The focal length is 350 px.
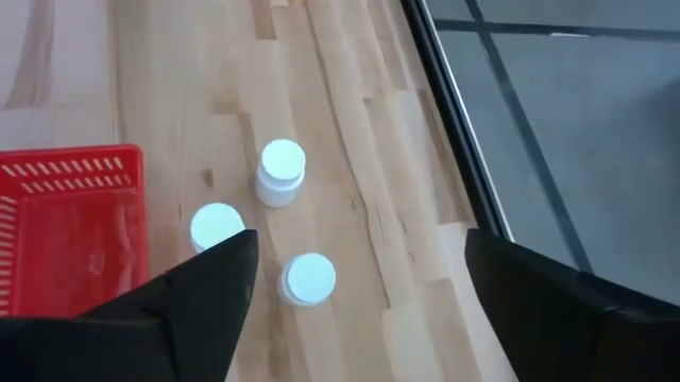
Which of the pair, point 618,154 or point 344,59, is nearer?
point 344,59

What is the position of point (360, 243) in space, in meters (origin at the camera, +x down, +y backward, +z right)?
(0.056, -0.348, 0.023)

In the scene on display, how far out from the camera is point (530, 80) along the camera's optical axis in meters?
1.837

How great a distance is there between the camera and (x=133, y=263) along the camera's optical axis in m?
0.288

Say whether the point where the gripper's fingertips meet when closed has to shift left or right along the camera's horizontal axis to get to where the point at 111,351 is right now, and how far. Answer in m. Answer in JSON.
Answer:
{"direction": "left", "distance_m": 0.040}

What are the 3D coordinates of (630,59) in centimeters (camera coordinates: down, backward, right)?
(-80.9, -216.2, 184.9)

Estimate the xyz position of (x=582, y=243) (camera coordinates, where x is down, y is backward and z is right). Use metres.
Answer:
(0.248, -1.531, 1.095)

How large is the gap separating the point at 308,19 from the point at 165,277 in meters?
0.426

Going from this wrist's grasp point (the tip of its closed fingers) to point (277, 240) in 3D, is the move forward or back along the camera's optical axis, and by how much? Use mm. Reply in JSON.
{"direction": "forward", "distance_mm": 218}

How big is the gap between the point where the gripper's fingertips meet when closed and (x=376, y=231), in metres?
0.251

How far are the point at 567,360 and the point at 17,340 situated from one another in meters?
0.087

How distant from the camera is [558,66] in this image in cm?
194.3

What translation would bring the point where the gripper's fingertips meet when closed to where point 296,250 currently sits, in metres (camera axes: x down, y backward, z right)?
(0.041, -0.219, -0.049)

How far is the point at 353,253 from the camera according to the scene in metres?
0.342

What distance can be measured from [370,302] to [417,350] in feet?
0.205

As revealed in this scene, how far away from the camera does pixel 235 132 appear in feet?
1.158

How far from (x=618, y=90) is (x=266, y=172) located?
8.205 ft

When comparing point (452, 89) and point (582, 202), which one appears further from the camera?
point (582, 202)

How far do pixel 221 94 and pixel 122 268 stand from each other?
191 mm

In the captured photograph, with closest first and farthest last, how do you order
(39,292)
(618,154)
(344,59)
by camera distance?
(39,292) < (344,59) < (618,154)

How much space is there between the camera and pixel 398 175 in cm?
38.7

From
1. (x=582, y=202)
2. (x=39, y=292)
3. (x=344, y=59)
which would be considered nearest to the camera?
(x=39, y=292)

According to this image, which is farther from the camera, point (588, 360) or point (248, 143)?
point (248, 143)

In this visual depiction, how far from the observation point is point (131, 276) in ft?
0.931

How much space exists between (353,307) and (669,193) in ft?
7.461

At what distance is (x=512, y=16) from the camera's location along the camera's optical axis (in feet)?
6.564

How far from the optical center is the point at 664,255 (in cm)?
163.2
